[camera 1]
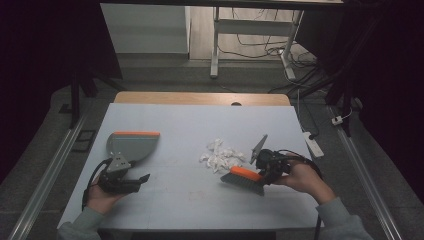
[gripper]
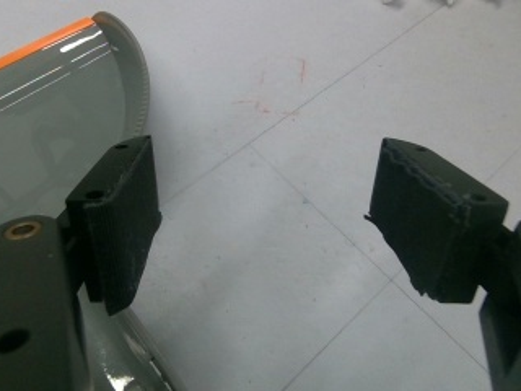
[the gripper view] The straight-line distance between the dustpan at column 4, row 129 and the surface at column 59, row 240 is 6.1 inches.
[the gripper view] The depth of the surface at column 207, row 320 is 5.6 inches.
